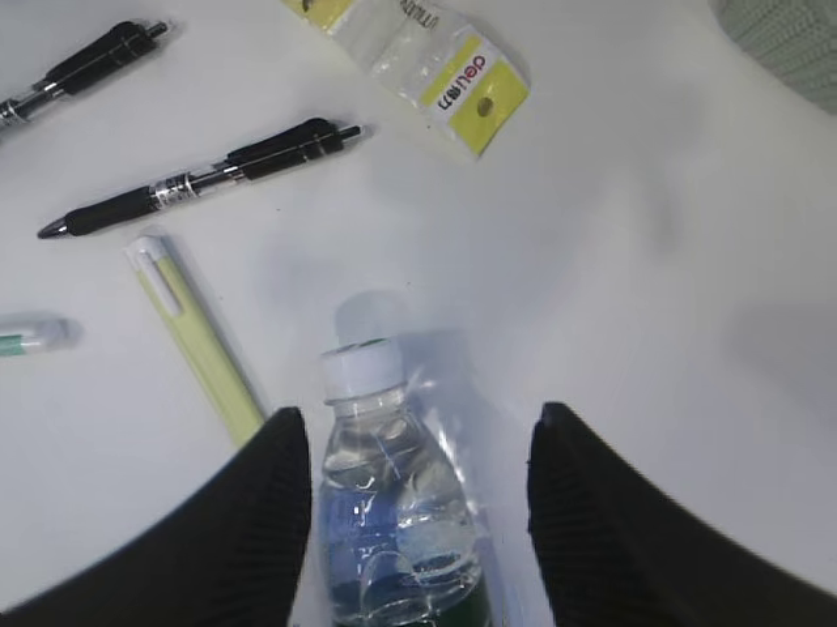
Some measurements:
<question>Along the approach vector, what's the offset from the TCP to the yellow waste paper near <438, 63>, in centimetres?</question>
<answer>17.0 cm</answer>
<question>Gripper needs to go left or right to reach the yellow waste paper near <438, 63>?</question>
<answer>Right</answer>
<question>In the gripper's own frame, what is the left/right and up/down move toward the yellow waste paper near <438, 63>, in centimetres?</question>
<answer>Right 1.3 cm; up 4.9 cm</answer>
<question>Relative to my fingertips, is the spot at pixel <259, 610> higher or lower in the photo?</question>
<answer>Lower</answer>
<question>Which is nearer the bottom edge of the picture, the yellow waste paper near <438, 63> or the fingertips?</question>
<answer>The fingertips</answer>
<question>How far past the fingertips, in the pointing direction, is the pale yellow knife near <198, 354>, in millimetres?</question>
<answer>141 mm</answer>
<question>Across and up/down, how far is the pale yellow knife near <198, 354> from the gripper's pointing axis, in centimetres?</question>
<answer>Left 9.0 cm; down 6.6 cm</answer>
